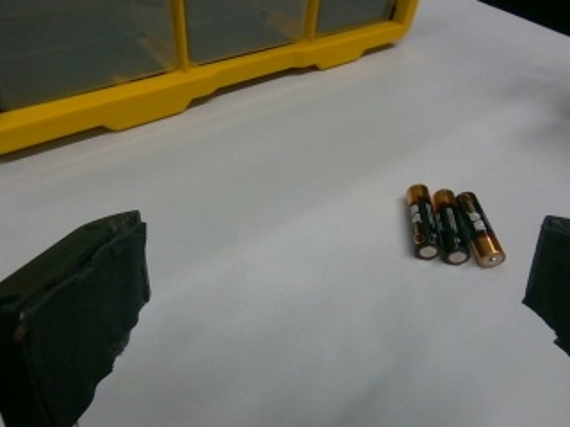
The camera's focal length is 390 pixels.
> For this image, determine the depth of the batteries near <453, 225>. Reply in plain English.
The camera is separated from the batteries near <453, 225> by 21.4 centimetres.
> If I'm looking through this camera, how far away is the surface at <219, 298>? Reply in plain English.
The distance from the camera to the surface at <219, 298> is 18.6 centimetres.
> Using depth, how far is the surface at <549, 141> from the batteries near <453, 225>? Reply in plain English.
Going straight from the surface at <549, 141> to the batteries near <453, 225> covers 17.6 centimetres.
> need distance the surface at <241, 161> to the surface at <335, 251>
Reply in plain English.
The surface at <241, 161> and the surface at <335, 251> sit about 9.1 centimetres from each other.
